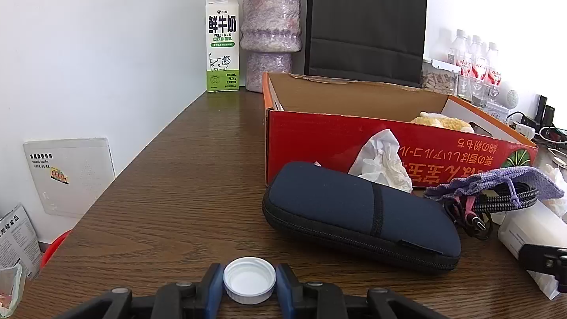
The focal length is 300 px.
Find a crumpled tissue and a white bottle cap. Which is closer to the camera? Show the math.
Crumpled tissue: pixel (383, 161), depth ≈ 22.7 cm
White bottle cap: pixel (250, 280), depth ≈ 15.7 cm
Comparison: 15.7 < 22.7
Closer: white bottle cap
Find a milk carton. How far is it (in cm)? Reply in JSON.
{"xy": [222, 43], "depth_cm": 57.4}
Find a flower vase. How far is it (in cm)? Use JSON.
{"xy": [271, 35], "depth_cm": 53.4}
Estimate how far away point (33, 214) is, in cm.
106.2
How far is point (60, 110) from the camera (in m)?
0.792
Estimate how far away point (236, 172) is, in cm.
29.4
